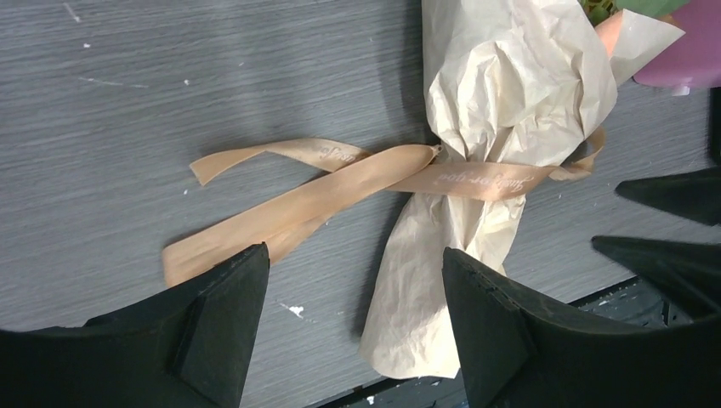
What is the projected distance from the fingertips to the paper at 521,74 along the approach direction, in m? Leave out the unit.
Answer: 0.120
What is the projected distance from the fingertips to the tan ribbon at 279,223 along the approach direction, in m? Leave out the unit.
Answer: 0.085
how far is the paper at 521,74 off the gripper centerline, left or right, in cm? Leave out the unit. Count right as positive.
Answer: +10.1
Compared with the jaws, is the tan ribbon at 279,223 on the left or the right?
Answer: left
